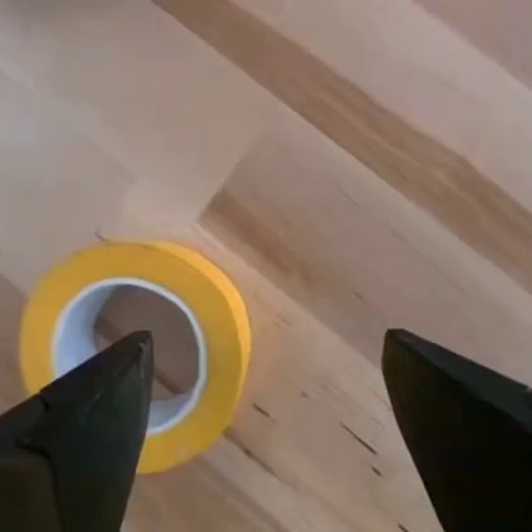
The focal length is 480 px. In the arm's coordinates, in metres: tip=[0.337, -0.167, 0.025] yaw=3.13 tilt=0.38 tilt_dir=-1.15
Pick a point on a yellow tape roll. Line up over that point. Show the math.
Yellow tape roll: at (225, 343)
Going straight down, the gripper lands at: (285, 326)
Gap right in the picture ~ -0.014 m
Gap up in the picture ~ -0.001 m
Picture right, in the arm's axes = (cos(yaw), sin(yaw)) = (cos(3.13), sin(3.13)) = (-1.000, 0.012)
Picture up, in the arm's axes = (-sin(yaw), cos(yaw)) = (-0.012, -1.000)
Move = gap right * picture right + gap up * picture up = -0.014 * (-1.000, 0.012) + (-0.001) * (-0.012, -1.000) = (0.014, 0.001) m
Target = tip + move = (0.337, -0.167) + (0.014, 0.001) = (0.351, -0.166) m
Distance to move = sqrt(0.014**2 + 0.001**2) = 0.014 m
Lined up already (within 0.02 m)? 0.014 < 0.02, so yes
